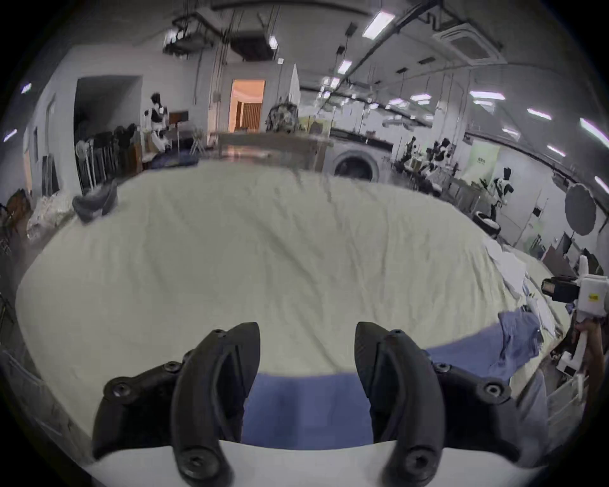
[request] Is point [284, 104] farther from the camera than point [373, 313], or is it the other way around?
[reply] point [284, 104]
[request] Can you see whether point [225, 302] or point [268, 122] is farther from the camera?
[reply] point [268, 122]
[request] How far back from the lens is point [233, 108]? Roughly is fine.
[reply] 484 centimeters
